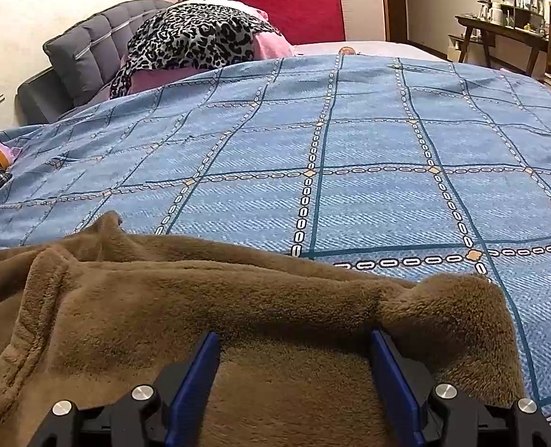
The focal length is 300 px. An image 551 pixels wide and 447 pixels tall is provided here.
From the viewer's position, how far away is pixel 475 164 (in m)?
0.268

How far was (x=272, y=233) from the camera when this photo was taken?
23.3 centimetres

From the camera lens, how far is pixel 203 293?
13.0cm

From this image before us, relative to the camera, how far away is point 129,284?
0.457ft

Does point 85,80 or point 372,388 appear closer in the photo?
point 372,388

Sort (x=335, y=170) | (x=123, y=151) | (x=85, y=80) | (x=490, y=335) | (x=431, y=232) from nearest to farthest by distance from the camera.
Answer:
1. (x=490, y=335)
2. (x=431, y=232)
3. (x=335, y=170)
4. (x=123, y=151)
5. (x=85, y=80)

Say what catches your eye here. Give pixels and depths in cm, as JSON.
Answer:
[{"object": "leopard-print throw", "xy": [194, 39], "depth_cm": 90.1}, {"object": "pants", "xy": [151, 311], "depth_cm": 12.8}, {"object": "bedspread", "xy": [390, 139], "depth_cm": 32.9}]

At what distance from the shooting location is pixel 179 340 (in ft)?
0.394

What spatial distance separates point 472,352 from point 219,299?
108 millimetres

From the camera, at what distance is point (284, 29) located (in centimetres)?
280.5

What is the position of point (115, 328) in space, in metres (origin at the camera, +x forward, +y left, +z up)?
(0.122, 0.079, -0.048)

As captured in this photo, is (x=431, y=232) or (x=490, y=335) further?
(x=431, y=232)

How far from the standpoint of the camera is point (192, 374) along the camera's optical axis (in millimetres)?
85

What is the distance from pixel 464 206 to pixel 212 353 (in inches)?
9.18

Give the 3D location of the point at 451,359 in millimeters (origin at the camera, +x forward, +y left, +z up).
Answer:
(86, -65, -49)

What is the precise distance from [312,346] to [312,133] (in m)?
0.305

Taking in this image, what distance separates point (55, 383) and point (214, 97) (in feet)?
1.872

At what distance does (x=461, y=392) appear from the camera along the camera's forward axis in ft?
0.204
